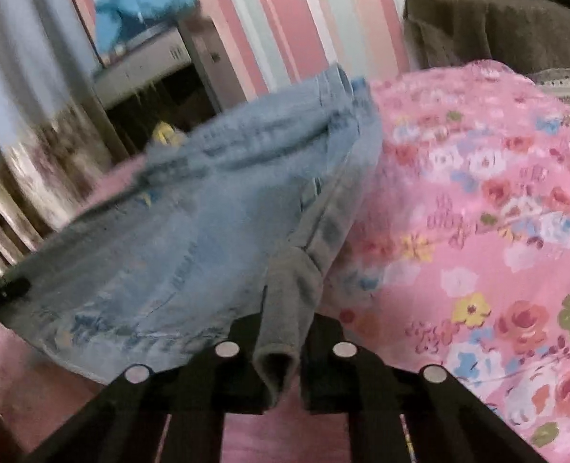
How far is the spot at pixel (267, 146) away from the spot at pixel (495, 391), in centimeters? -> Close to 34.6 cm.
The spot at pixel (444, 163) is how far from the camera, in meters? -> 0.241 m or so.
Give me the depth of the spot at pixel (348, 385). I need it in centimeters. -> The spot at pixel (348, 385) sits about 6.9 cm away.
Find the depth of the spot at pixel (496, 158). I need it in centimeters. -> I'd estimate 21.5 cm.
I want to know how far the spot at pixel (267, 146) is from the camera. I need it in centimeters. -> Around 36.2 cm.
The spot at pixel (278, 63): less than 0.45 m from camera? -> No
